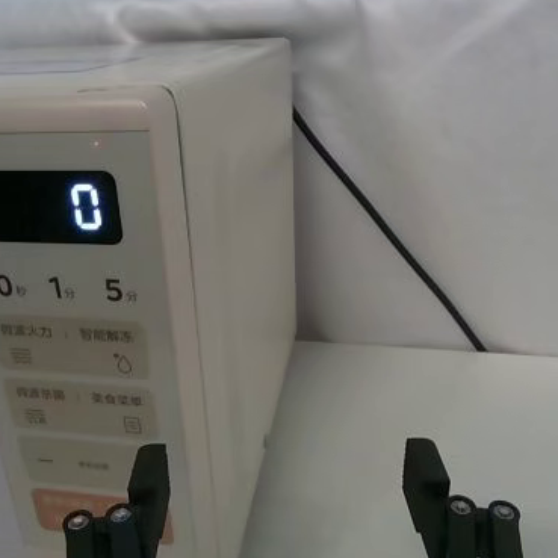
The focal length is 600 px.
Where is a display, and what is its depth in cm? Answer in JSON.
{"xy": [27, 206], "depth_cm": 18.6}
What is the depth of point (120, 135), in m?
0.171
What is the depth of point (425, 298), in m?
0.491
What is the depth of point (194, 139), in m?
0.196
